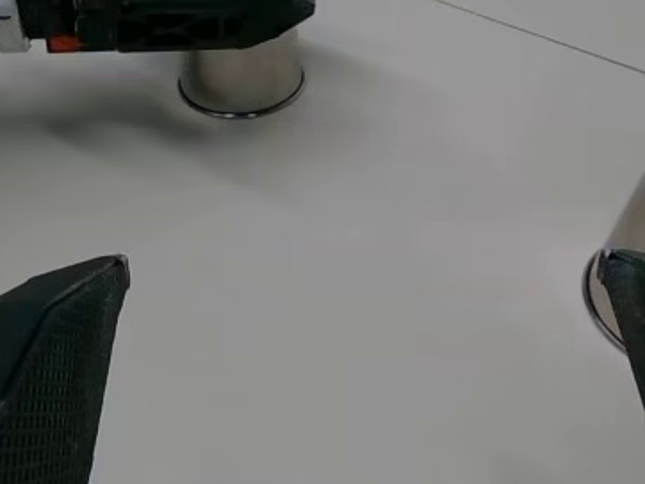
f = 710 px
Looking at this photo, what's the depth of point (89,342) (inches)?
3.4 inches
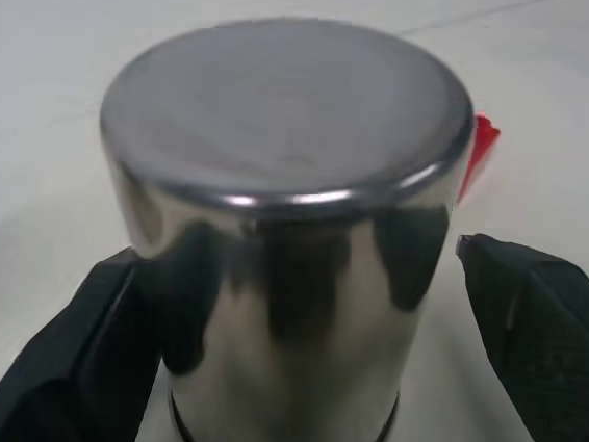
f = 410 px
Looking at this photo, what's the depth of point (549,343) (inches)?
2.6 inches
